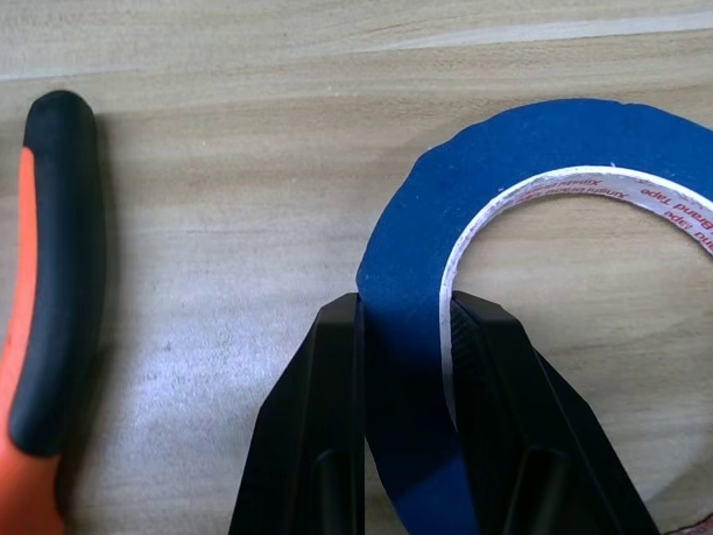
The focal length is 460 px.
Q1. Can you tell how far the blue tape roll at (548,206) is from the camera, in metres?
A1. Roughly 0.113 metres.

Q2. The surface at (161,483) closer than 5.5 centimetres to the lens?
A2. No.

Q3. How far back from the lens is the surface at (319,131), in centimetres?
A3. Roughly 12.1 centimetres.

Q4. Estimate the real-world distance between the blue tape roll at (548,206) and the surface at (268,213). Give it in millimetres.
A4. Roughly 70 millimetres.

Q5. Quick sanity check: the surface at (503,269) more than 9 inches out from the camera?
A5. No.

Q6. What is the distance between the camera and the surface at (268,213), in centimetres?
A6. Roughly 11.5 centimetres.

